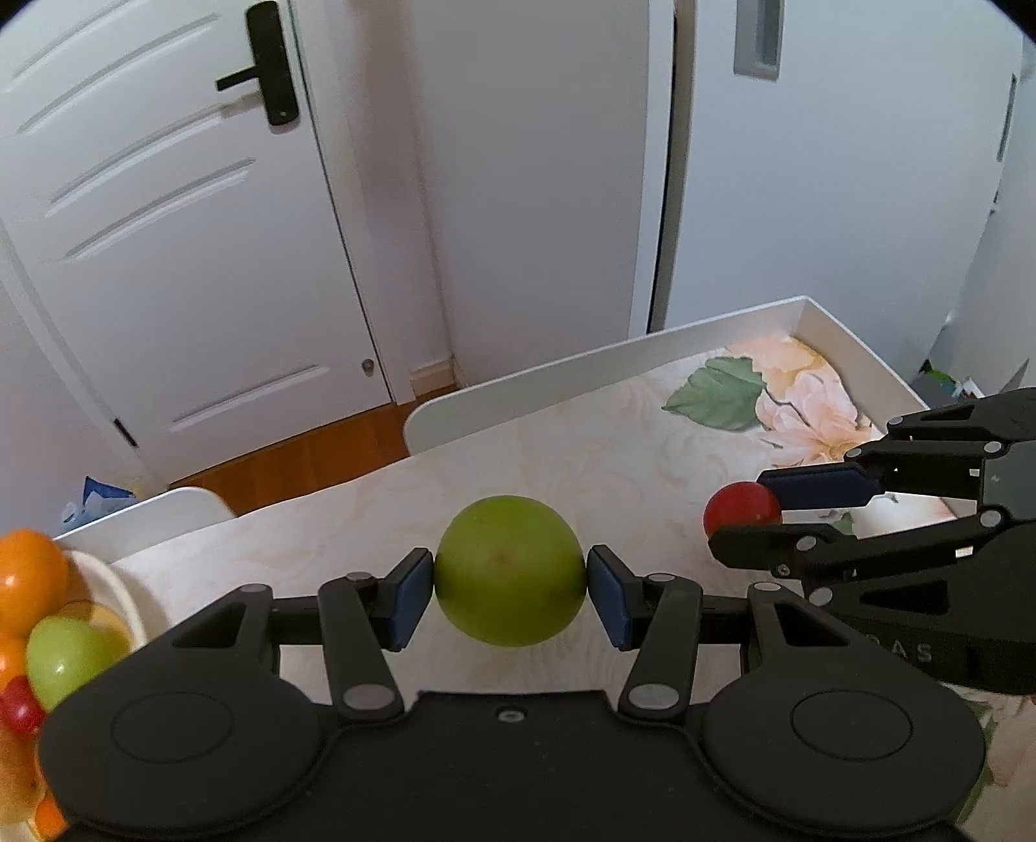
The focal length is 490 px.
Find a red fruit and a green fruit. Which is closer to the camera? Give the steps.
Red fruit: at (739, 504), depth ≈ 17.4 cm
Green fruit: at (509, 559), depth ≈ 13.6 cm
Depths: 13.6 < 17.4
Answer: green fruit
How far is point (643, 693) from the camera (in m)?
0.061
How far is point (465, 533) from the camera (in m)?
0.144
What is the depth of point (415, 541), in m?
0.218
